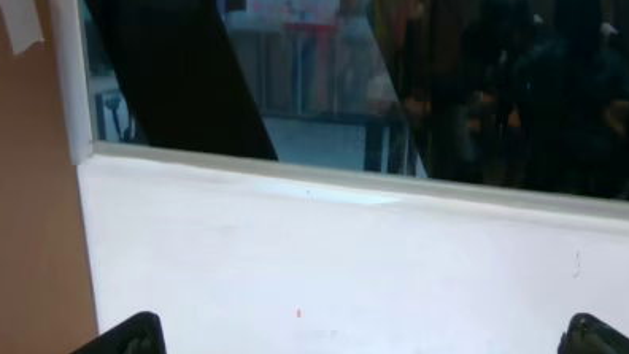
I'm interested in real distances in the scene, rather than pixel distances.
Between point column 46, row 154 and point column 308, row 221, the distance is thirty-seven centimetres.
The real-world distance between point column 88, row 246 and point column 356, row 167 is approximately forty-four centimetres.
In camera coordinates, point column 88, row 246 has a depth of eighty-three centimetres.
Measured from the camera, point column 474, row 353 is sixty-nine centimetres away.
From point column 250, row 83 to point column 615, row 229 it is forty-nine centimetres.
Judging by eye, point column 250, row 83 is seventy centimetres from the camera.
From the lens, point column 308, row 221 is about seventy centimetres away.
